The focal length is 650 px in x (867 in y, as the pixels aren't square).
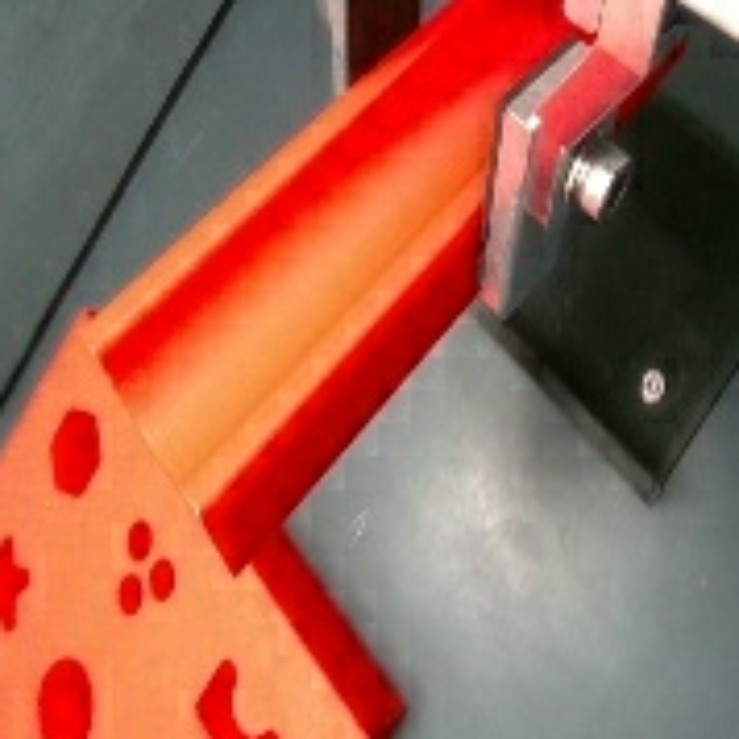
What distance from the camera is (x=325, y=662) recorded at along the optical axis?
29.2 centimetres

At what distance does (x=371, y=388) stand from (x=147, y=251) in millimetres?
313

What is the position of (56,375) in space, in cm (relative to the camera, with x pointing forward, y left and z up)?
(36.3, 17.1, -0.2)

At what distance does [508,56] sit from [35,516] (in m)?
0.315

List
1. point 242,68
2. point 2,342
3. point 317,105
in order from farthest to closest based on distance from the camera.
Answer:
point 2,342 → point 242,68 → point 317,105

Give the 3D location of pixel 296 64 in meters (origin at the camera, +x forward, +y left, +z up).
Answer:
(0.382, 0.043, 0.136)

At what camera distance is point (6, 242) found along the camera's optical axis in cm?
41.2

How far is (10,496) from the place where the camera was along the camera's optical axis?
1.203 ft

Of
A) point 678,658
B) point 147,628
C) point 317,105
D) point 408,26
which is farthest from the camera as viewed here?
point 317,105

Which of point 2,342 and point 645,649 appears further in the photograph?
point 2,342

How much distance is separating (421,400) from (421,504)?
0.128 ft

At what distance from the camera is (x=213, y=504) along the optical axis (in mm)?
111

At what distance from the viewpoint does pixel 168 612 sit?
0.318 m

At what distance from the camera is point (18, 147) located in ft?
1.301

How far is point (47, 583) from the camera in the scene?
349 millimetres

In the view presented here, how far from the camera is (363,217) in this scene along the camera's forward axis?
136 mm

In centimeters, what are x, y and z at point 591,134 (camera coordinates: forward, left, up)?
(11.2, -3.9, 3.1)

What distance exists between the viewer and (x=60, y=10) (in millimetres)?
379

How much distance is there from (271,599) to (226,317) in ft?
0.632

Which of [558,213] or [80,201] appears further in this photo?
[80,201]

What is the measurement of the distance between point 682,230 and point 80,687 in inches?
13.93

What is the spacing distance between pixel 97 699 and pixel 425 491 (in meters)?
0.179

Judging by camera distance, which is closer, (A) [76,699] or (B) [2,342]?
(A) [76,699]
